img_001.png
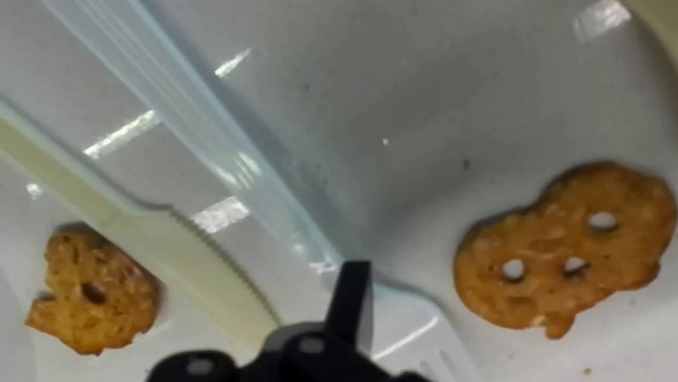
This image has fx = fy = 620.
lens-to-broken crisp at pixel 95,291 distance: 18 cm
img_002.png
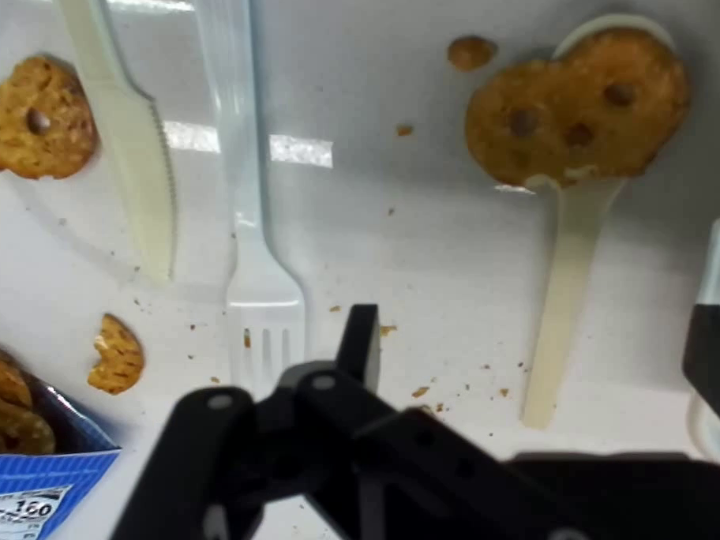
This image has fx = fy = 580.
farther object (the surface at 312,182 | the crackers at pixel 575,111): the surface at 312,182
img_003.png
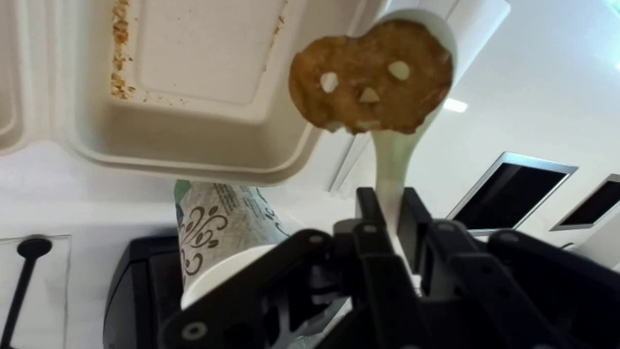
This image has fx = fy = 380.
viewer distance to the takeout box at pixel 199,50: 25 cm
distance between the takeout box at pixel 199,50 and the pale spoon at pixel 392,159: 16 cm
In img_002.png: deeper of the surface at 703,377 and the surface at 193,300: the surface at 193,300
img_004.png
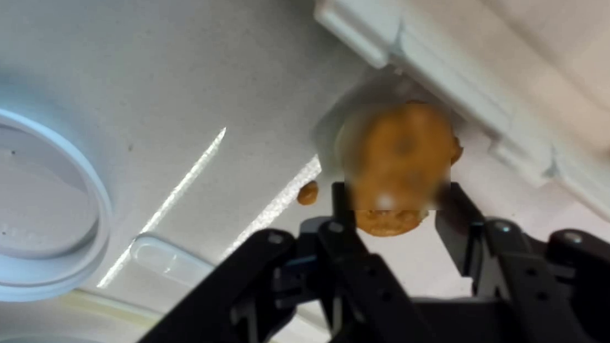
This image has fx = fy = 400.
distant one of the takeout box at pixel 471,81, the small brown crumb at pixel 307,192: the small brown crumb
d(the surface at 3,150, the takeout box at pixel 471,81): 19 cm
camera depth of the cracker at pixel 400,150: 15 cm
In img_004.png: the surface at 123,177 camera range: 18 cm
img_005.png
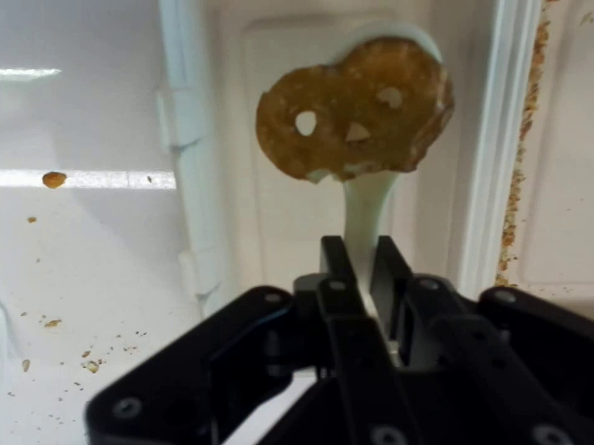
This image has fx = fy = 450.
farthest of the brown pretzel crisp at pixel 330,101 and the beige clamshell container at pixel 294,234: the beige clamshell container
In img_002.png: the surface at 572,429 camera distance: 22 cm
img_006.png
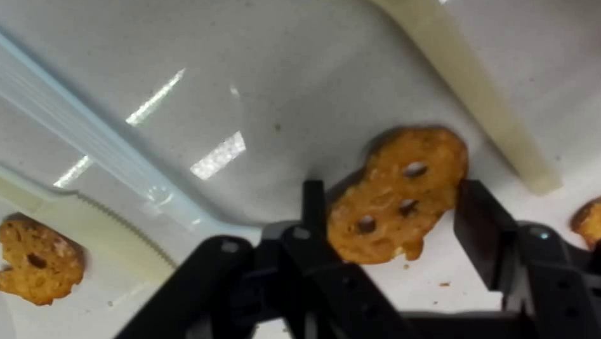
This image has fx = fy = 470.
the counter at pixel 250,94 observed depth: 15 cm
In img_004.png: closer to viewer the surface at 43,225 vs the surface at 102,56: the surface at 102,56
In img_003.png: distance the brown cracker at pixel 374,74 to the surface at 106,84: 19 cm
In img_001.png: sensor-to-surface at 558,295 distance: 16 cm
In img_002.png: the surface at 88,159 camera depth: 19 cm
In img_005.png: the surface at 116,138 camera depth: 24 cm
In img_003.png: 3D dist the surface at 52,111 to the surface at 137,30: 7 cm
